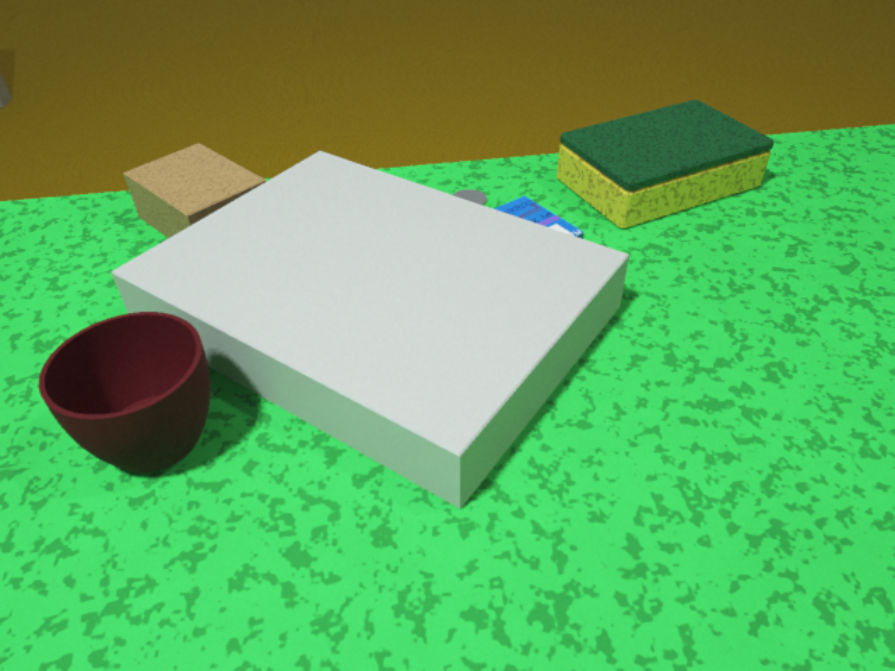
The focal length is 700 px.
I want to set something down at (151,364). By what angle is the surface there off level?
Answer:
75 deg.
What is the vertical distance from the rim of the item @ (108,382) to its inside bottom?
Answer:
0.039m.
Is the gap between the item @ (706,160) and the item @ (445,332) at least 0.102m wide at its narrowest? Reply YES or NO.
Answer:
NO.
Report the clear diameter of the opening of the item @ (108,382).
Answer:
0.055m.
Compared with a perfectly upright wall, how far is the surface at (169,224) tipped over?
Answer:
0 deg.
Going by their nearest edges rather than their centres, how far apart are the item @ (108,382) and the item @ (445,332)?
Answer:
0.013m.
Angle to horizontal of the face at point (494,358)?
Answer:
0 deg.
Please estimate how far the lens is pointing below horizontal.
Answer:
42 deg.
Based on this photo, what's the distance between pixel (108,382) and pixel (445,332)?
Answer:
0.145m.
